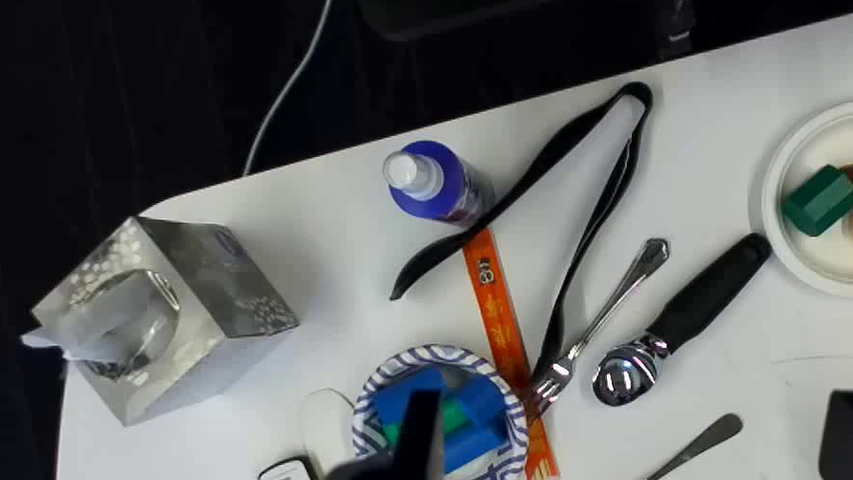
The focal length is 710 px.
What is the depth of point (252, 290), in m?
0.600
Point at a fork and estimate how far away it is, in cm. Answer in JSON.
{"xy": [551, 380], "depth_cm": 59.7}
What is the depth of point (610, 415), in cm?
60.7
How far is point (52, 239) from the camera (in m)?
1.384
